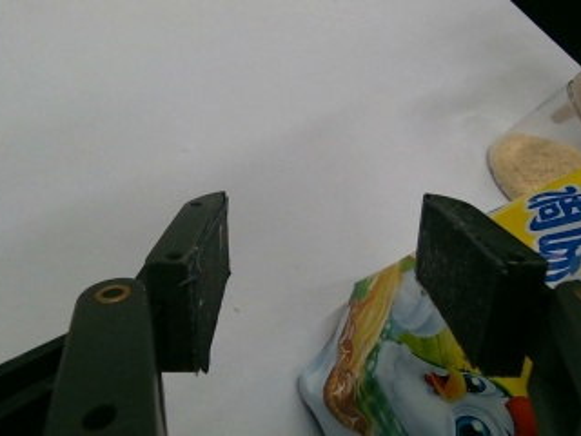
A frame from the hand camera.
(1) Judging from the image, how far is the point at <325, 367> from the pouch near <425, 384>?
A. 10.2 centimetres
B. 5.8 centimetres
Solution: B
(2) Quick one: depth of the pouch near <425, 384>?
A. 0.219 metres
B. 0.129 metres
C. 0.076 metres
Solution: B
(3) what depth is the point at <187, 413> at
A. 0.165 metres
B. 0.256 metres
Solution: A
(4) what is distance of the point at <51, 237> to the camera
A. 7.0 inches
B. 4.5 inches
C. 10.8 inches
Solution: A
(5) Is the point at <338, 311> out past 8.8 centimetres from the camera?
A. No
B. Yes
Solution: B
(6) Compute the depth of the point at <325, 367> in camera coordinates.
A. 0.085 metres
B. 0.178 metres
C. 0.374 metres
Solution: B
